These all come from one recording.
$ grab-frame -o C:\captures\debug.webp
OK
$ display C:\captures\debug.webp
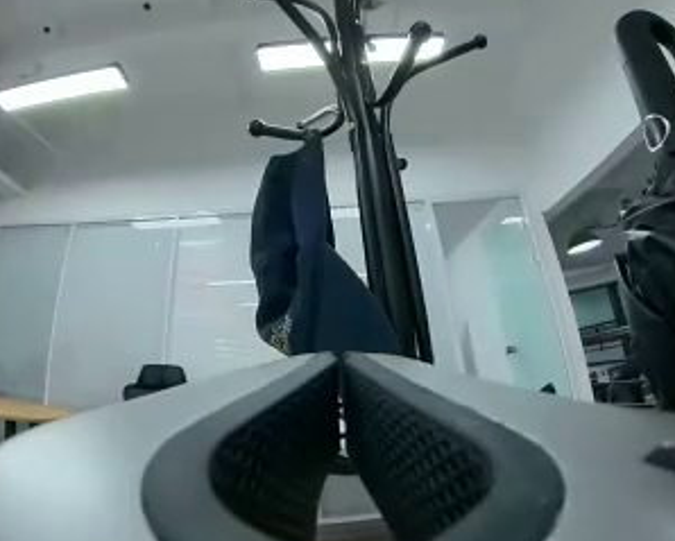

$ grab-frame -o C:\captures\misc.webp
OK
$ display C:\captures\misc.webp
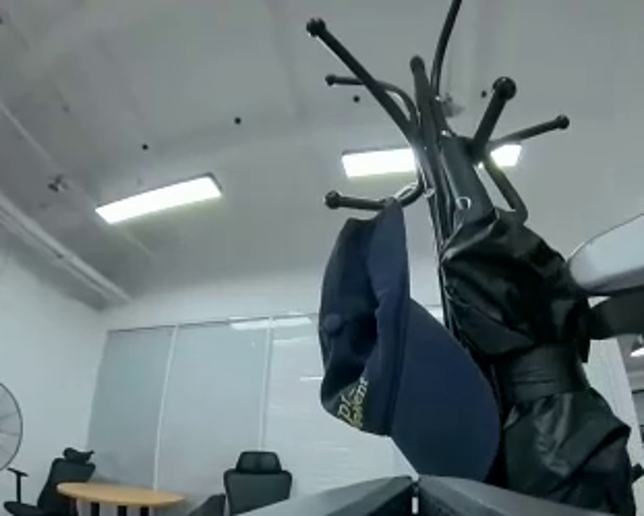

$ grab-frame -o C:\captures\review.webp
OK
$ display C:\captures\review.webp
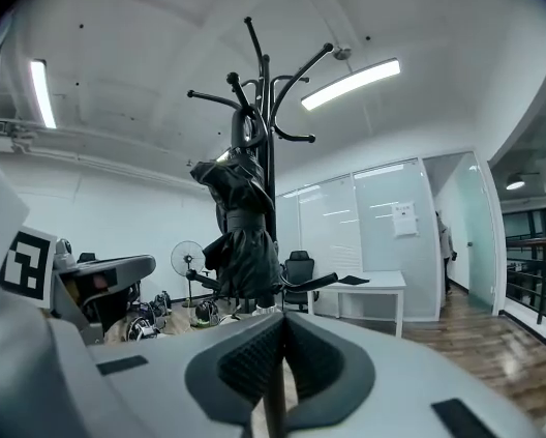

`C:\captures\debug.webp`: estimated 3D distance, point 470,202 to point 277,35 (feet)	7.7
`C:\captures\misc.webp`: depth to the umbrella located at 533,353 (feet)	0.5
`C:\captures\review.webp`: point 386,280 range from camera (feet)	4.6
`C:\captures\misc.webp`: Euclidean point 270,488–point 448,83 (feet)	12.0
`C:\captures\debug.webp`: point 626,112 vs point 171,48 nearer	point 626,112
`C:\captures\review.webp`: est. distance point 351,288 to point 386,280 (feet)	1.6
